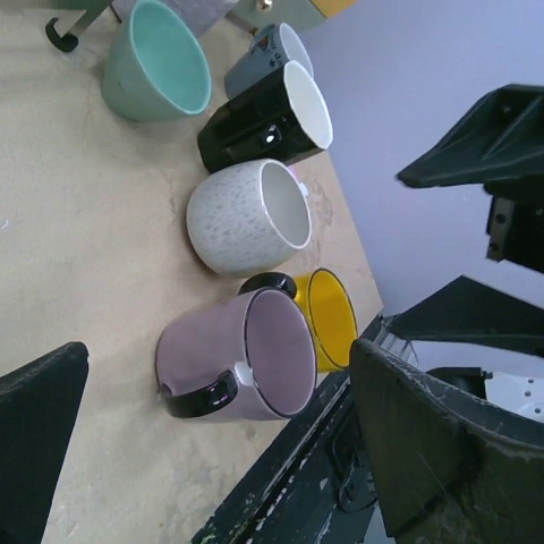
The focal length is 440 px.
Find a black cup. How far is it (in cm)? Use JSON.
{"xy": [277, 119], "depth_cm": 36.9}
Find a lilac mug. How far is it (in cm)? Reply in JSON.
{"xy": [237, 359], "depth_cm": 26.7}
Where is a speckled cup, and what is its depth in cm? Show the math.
Position in the image: (247, 218)
Opposite edges: (230, 166), (265, 269)
Apparent size = sqrt((265 - 230)^2 + (269 - 166)^2) = 109 px
Physical size ≈ 8.8 cm
Distance = focal length * physical size / apparent size = 440 * 8.8 / 109 = 35.5 cm
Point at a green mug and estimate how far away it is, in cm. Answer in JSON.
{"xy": [141, 78], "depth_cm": 30.5}
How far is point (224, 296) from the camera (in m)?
0.407
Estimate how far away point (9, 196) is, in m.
0.263
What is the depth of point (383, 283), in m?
0.784
